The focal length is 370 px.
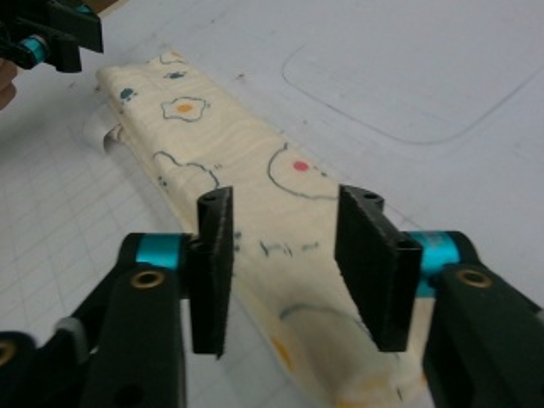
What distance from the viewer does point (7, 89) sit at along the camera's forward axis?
291 millimetres

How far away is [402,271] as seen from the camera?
2.88 inches

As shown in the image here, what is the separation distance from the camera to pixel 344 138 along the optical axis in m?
0.212

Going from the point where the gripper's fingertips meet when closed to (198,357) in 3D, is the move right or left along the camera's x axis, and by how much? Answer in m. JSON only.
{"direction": "left", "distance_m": 0.034}

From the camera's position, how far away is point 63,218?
0.247 meters

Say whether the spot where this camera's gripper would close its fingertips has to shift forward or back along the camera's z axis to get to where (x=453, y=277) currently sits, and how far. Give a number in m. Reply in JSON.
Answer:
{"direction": "back", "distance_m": 0.045}

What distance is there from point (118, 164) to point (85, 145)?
0.178 feet

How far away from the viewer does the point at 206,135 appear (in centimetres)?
22.3

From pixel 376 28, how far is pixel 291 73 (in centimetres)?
6.7

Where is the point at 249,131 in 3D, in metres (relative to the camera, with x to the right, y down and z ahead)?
(-0.014, -0.042, 0.216)

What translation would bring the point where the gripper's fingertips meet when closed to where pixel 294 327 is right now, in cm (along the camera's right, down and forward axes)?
(0.7, 3.4, 1.6)

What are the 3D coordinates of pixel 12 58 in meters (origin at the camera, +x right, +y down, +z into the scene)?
(-0.158, -0.089, 0.213)

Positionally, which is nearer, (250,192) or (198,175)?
(250,192)

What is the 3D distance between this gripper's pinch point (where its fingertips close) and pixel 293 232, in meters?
0.040

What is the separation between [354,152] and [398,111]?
3.7 centimetres

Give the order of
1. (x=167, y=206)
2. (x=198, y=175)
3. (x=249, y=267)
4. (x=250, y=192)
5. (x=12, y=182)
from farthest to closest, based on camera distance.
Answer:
(x=12, y=182) → (x=167, y=206) → (x=198, y=175) → (x=250, y=192) → (x=249, y=267)

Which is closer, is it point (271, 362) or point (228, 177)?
point (271, 362)

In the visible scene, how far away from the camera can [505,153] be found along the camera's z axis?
177 mm

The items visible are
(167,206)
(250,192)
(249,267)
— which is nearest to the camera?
(249,267)

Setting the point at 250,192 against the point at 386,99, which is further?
the point at 386,99

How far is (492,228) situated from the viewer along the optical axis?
15.9 centimetres

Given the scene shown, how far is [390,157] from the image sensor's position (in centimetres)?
19.5

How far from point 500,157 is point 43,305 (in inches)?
9.99

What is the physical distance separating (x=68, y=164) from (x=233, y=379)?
225mm

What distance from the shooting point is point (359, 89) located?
232 mm

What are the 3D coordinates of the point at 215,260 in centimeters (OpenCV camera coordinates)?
(-1.1, 1.1, 7.2)

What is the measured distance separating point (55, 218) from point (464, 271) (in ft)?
0.854
